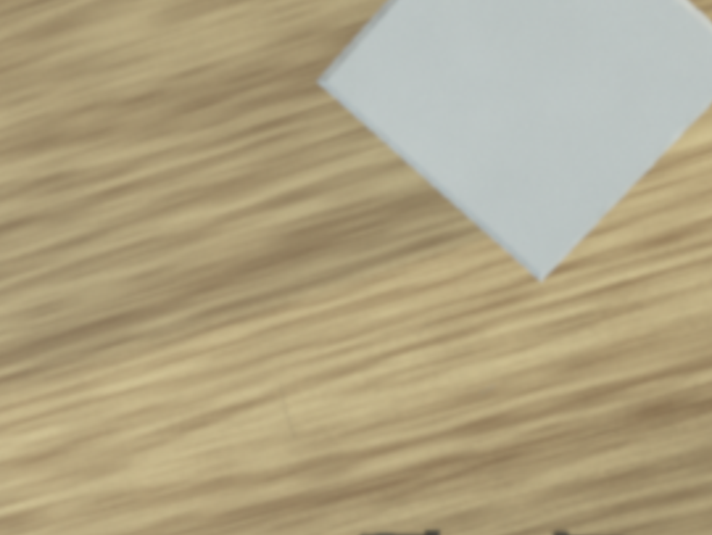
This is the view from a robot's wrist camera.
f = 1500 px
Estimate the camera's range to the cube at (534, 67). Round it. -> 9 inches
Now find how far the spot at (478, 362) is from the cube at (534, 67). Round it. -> 3 inches
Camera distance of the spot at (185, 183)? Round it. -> 12 inches
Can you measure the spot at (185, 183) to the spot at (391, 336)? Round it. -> 2 inches
